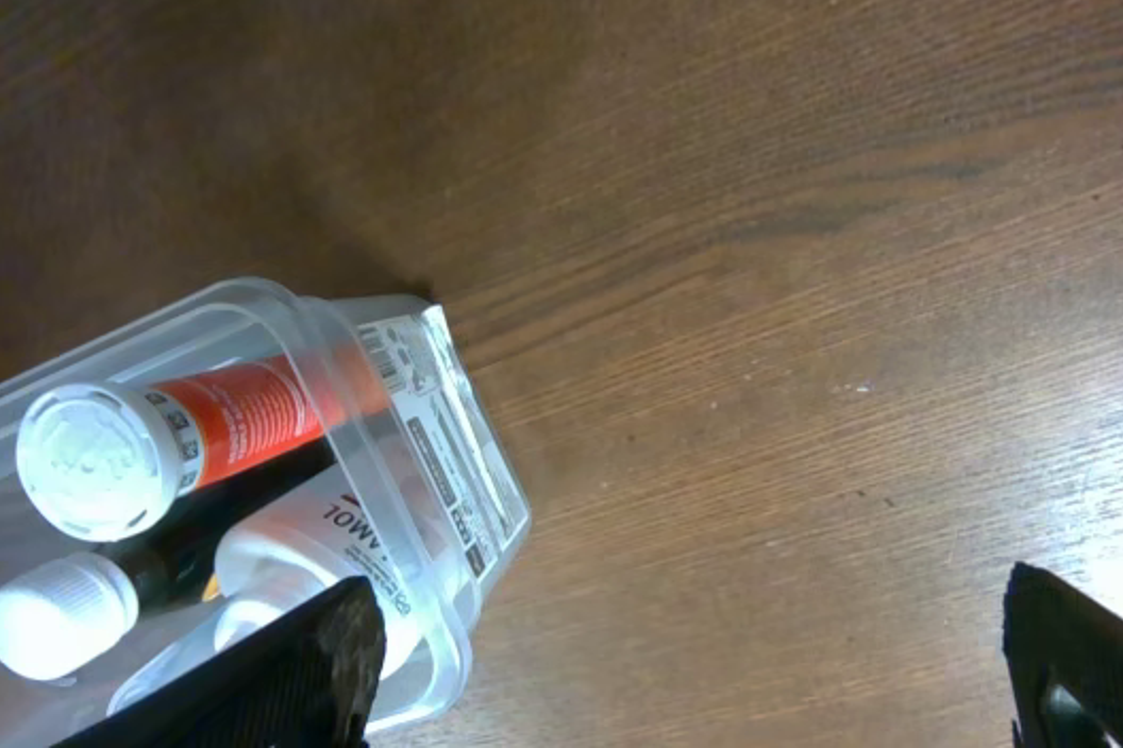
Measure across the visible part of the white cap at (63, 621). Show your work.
Real size ≈ 2.9 cm
Edge pixels: (33, 570), (87, 661)
Apparent size = √((87 - 33)² + (661 - 570)²) = 106 px
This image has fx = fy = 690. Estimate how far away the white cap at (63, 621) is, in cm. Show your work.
Distance from the camera = focal length · real size / apparent size = 690 · 2.9 / 106 = 18.9 cm
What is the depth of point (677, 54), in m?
0.246
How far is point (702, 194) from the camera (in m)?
0.254
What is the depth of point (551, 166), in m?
0.260
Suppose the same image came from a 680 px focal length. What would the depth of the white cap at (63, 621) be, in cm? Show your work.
Distance from the camera = focal length · real size / apparent size = 680 · 2.9 / 106 = 18.6 cm
